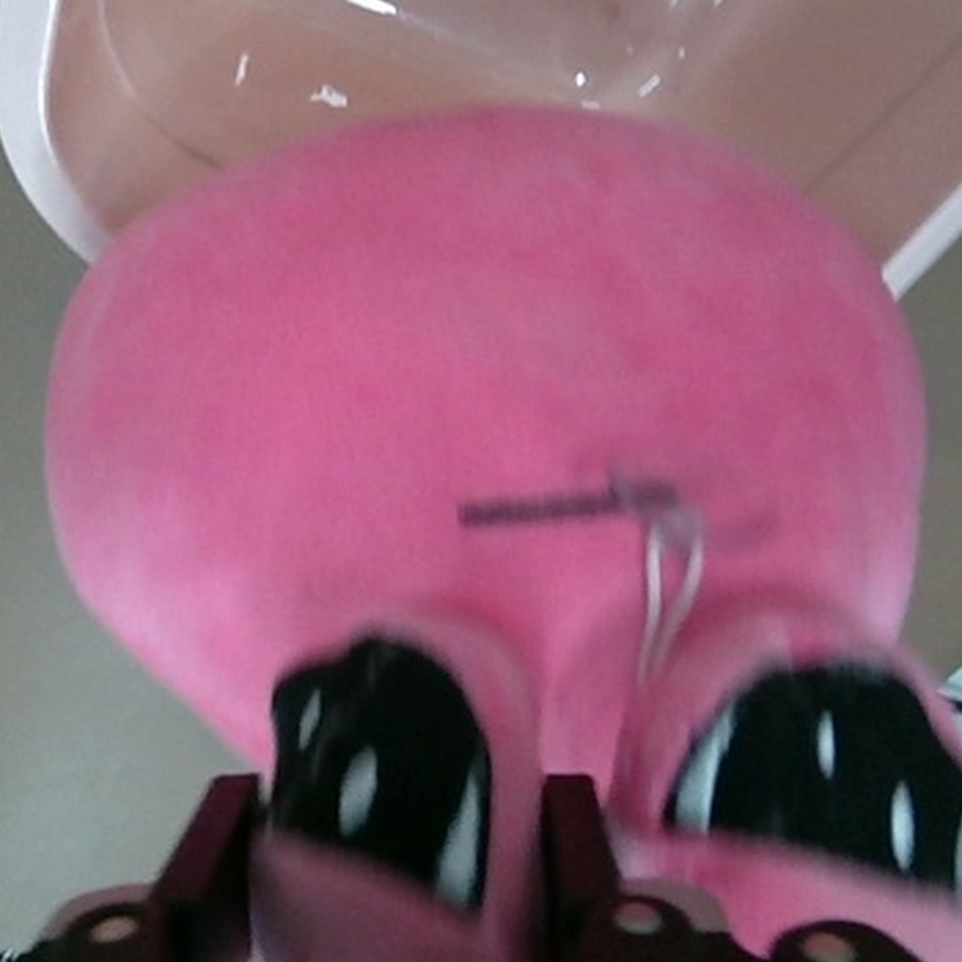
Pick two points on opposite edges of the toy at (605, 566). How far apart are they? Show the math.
Real span ≈ 14.7 cm
Endpoints: (148, 666), (916, 499)
Span in pixels = sqrt((916 - 148)^2 + (666 - 499)^2) = 786 px
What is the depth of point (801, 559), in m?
0.19
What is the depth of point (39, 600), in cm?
61.7
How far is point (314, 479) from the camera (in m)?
0.18
